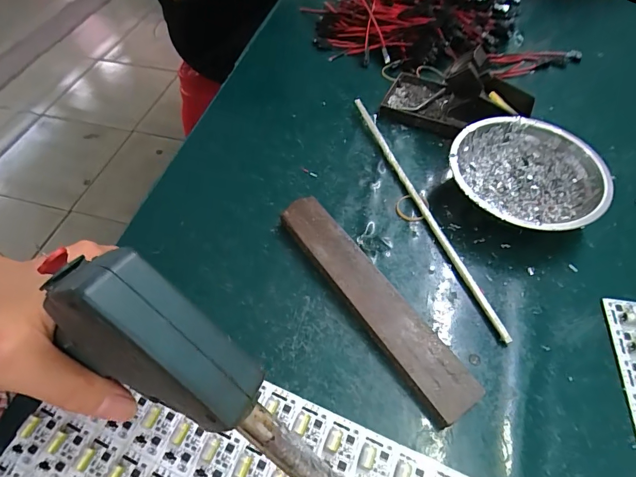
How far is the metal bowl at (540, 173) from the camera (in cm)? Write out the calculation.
Opposite edges: (449, 153), (613, 194)
Actual size ≈ 14.6 cm
Size in pixels = √((613 - 449)² + (194 - 153)²) = 169 px
Focal length ≈ 380 px
Distance from the camera = focal length · actual size / size in pixels = 380 · 14.6 / 169 = 32.8 cm
